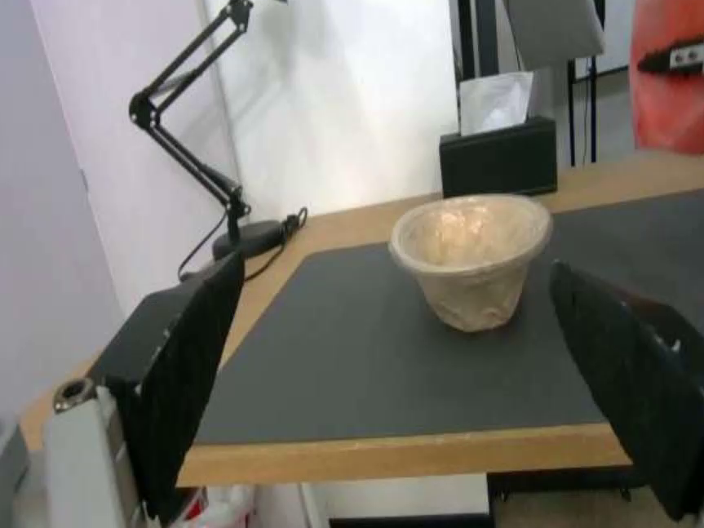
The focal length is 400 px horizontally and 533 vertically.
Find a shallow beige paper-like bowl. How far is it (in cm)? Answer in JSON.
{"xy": [467, 247], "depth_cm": 44.8}
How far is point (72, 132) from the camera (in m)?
0.97
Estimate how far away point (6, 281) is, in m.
0.80
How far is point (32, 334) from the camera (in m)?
0.84
